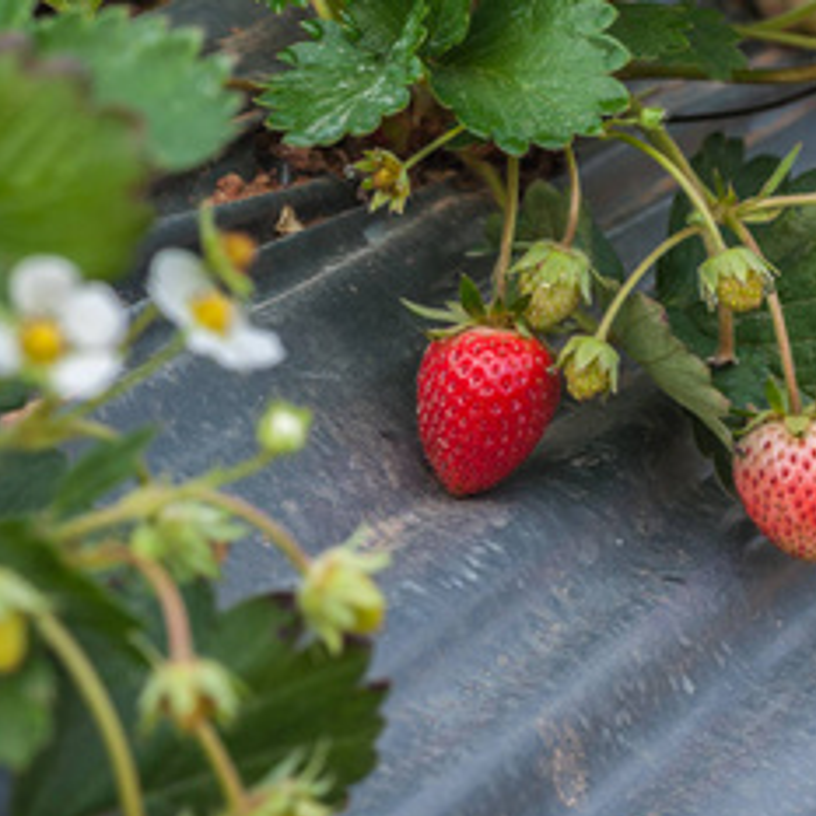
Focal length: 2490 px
**For this image, determine the depth of the white strawberry flower at pixel (x=54, y=330). Roughly is fine.**
Approx. 15 inches

**Which one is less deep in the scene, the ripe red strawberry at pixel (x=485, y=404) or the green sepals at pixel (x=187, y=537)?**
The green sepals

**From this vantage point, how far off is the green stem at pixel (x=106, y=733)? Roughly is fine.**
Approx. 15 inches

